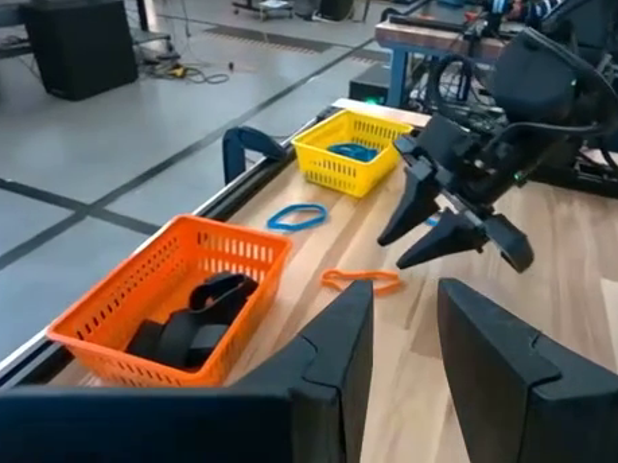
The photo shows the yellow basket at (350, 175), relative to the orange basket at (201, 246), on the right.
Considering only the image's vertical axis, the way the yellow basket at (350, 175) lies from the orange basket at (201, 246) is up.
